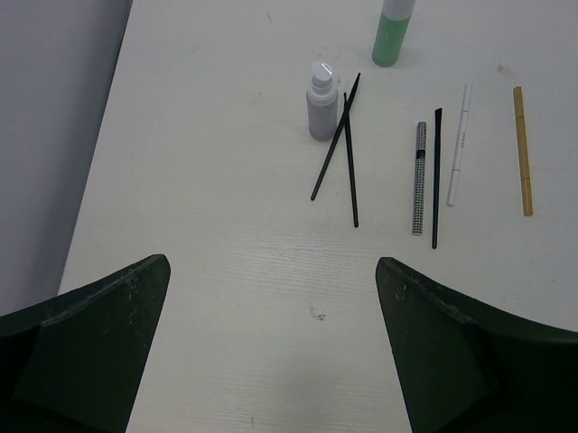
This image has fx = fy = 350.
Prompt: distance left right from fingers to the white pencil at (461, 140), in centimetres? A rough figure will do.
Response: Right by 20 cm

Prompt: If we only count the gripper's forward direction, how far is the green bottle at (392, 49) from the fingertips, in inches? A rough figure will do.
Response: 12 in

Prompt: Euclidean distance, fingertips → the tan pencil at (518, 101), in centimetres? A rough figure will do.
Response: 39 cm

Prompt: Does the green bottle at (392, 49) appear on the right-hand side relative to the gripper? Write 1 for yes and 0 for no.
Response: 1

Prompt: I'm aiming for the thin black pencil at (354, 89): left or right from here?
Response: Right

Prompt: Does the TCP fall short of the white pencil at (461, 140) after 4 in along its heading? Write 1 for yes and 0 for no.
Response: 1

